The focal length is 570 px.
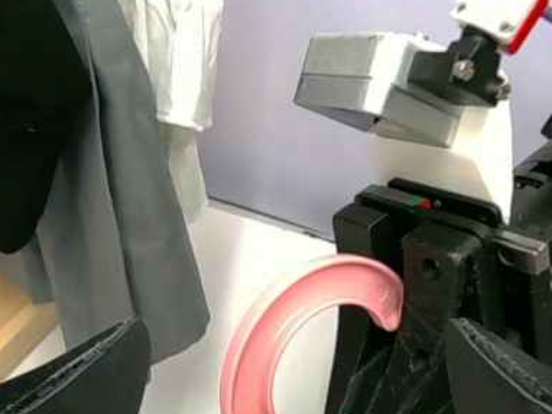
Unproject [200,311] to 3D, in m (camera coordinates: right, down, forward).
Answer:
(-0.061, 0.085, 0.460)

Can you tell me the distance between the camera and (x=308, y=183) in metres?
0.840

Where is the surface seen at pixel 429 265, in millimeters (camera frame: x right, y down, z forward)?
(50, 19, 179)

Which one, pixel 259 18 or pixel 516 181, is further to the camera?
pixel 259 18

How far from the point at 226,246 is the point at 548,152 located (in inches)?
22.35

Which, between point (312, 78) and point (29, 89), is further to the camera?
point (29, 89)

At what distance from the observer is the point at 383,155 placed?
213 millimetres

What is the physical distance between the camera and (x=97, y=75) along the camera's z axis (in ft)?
1.093

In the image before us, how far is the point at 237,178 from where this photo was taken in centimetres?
86.3

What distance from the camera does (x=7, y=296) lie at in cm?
63.7

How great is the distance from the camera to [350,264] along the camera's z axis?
177mm

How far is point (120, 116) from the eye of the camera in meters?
0.349

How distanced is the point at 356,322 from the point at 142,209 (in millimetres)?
218

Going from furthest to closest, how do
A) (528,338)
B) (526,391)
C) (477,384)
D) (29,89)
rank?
(29,89) > (528,338) > (477,384) > (526,391)

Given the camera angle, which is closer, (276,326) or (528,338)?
(276,326)

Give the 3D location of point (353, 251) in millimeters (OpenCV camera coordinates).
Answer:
(28, 16, 205)

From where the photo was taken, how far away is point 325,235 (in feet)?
2.885

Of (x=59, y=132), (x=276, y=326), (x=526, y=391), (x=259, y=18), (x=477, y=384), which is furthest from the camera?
(x=259, y=18)

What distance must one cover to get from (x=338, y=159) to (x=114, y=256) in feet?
1.534

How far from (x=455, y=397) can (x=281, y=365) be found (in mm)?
545

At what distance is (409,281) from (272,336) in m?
0.050

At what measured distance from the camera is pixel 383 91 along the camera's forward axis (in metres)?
0.161

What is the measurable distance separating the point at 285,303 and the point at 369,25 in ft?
1.825
